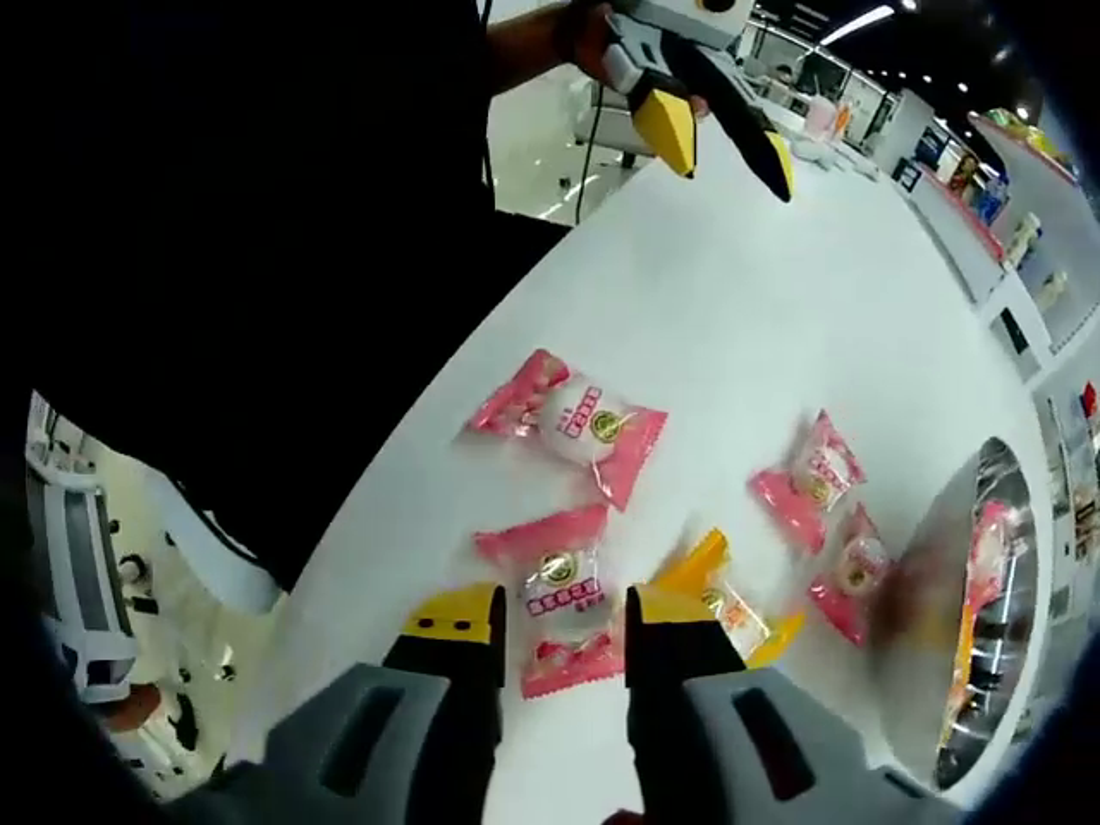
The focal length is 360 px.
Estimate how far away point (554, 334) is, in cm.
19.2
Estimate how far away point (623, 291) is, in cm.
21.2
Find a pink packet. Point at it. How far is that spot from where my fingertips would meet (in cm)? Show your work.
Where the fingertips would meet: pixel (596, 562), depth: about 12.8 cm
Pink packet: pixel (586, 425), depth: about 14.6 cm
Ahead = object depth - fingertip depth = 14.6 - 12.8 = 1.8 cm
Right of the fingertips: about -0.3 cm
Down from the fingertips: about -5.1 cm
Total distance = sqrt(ahead^2 + right^2 + down^2) = sqrt(1.8^2 + (-0.3)^2 + (-5.1)^2) = 5.4 cm
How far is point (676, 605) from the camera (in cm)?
8.8
